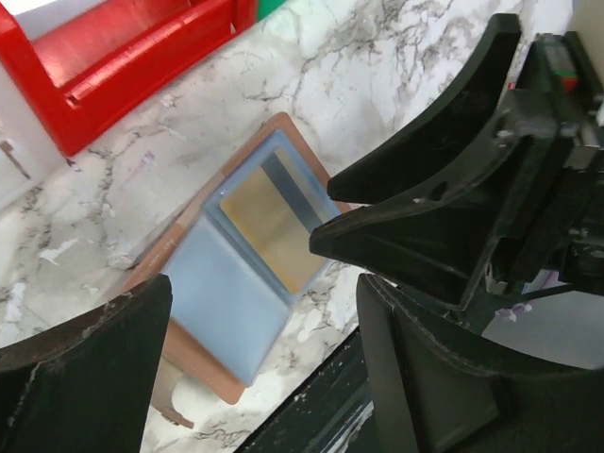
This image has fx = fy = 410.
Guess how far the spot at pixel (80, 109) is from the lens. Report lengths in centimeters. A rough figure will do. Its depth is about 16 cm.
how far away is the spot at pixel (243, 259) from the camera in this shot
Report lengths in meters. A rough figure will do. Roughly 0.25 m from the viewpoint.
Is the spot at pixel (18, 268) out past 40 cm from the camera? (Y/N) N
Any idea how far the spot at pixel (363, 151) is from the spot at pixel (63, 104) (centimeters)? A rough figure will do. I get 22 cm.
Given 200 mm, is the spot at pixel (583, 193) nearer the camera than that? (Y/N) Y
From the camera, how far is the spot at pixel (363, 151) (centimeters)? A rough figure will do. 32 cm from the camera.
